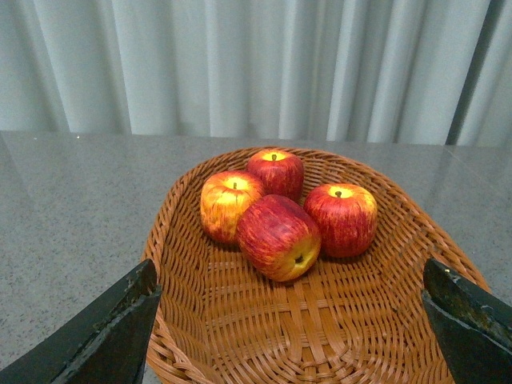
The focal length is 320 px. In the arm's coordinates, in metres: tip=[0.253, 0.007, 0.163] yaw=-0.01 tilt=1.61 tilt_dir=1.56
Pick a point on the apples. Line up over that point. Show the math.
Apples: pixel (280, 211)
Where the gripper would land: below the image
Gap right in the image ≈ 0.014 m
Gap up in the image ≈ 0.151 m
Image right, in the arm's axes = (cos(yaw), sin(yaw)) = (cos(-0.01), sin(-0.01)) = (1.000, -0.010)
Image up, in the arm's axes = (-sin(yaw), cos(yaw)) = (0.010, 1.000)
Move = gap right × image right + gap up × image up = 0.014 × (1.000, -0.010) + 0.151 × (0.010, 1.000) = (0.016, 0.151) m
New position = tip + move = (0.253, 0.007) + (0.016, 0.151) = (0.269, 0.158) m
Distance to move = √(0.016² + 0.151²) = 0.152 m
Lined up before moving (within 0.02 m)? 0.152 ≥ 0.02, so no
